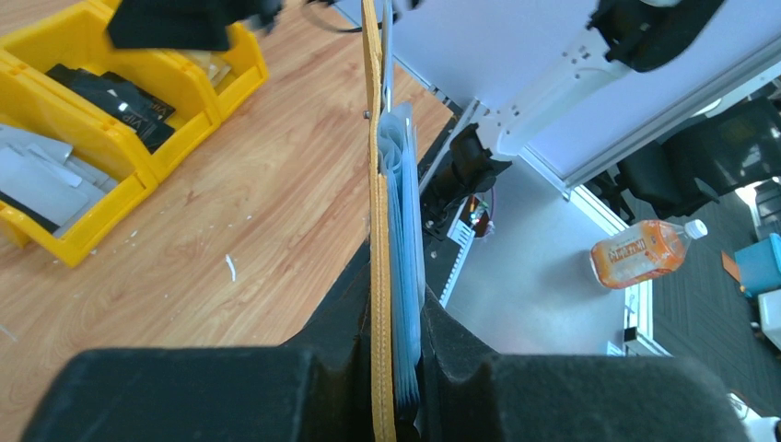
<question>how wide would u say the orange bottle is
a: 14.8 cm
b: 4.9 cm
c: 7.1 cm
d: 10.3 cm</question>
<answer>d</answer>
<question>Need depth of the orange bottle from the camera.
a: 109.4 cm
b: 73.1 cm
c: 163.9 cm
d: 245.4 cm</question>
<answer>b</answer>
